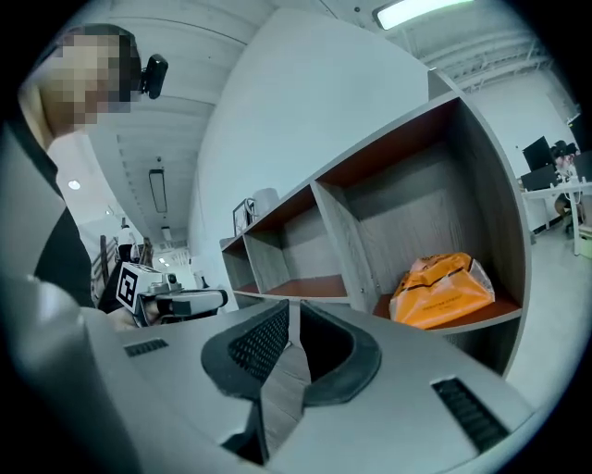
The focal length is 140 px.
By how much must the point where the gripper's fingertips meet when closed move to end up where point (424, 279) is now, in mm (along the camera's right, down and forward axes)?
(190, 11, 48)

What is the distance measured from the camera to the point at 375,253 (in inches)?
11.55

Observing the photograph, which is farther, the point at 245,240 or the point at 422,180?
the point at 245,240

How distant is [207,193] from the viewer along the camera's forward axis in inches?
48.40

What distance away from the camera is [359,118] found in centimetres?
26.3

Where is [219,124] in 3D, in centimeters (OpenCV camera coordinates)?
(-65.2, -93.0, 91.3)

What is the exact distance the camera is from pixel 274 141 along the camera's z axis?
475mm

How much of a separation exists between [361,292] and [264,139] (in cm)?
63.5

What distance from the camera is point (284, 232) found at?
0.500 m

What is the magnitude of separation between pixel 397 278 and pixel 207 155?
174.4 cm

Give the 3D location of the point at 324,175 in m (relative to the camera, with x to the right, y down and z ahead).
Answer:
(0.046, -0.099, 0.222)

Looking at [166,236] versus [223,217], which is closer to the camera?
[223,217]

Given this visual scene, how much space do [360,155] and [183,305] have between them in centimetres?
33.0

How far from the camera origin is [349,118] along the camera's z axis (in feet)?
0.916

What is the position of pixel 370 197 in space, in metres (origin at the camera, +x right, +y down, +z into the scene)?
(0.164, -0.082, 0.286)

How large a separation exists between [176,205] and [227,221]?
2.612 metres

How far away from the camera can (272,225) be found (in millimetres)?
454

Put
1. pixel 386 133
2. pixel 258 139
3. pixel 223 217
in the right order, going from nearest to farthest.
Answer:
pixel 386 133 < pixel 258 139 < pixel 223 217

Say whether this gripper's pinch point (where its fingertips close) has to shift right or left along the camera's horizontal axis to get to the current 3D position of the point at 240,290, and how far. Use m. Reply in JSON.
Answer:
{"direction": "left", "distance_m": 0.249}

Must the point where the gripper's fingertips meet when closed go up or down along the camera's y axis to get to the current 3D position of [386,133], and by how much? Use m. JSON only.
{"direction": "up", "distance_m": 0.184}

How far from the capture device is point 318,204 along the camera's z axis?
22.9 cm

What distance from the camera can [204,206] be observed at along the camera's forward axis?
137.4 cm

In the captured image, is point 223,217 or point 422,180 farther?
point 223,217

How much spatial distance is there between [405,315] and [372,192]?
245mm

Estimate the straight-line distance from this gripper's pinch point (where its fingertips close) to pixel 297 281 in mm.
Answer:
350

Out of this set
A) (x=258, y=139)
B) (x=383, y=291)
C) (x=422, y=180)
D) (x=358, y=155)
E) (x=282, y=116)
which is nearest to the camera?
(x=358, y=155)

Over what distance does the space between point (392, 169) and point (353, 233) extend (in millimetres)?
159
